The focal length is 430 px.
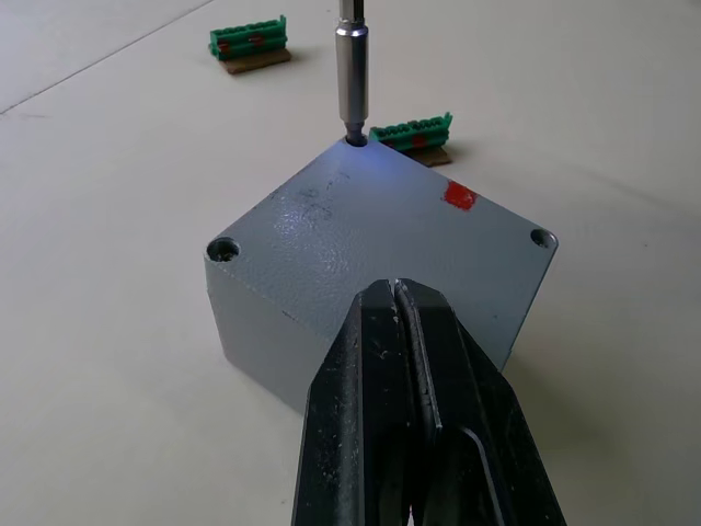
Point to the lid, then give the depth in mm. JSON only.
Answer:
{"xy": [372, 226], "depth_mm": 121}

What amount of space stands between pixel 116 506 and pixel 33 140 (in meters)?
0.162

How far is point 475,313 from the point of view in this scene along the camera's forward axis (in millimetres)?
106

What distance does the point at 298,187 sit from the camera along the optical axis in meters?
0.124

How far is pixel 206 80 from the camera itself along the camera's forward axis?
0.236 metres

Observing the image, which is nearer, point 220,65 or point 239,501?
point 239,501

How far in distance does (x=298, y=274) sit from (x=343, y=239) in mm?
17

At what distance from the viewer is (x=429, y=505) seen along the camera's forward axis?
6.1 centimetres

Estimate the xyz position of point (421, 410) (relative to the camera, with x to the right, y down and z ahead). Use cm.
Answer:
(1.0, 2.1, 6.2)

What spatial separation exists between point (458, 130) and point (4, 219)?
8.64 inches

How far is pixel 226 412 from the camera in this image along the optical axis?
135 millimetres

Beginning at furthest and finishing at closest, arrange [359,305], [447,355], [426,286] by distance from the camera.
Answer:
[426,286] > [359,305] > [447,355]

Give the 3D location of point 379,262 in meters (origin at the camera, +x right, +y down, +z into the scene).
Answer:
(0.007, 0.000, 0.113)

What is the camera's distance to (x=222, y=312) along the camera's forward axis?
0.400ft

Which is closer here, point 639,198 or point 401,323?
point 401,323

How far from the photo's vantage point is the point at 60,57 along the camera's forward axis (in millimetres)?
226

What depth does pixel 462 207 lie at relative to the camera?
0.130 m

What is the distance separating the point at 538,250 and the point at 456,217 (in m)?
0.025
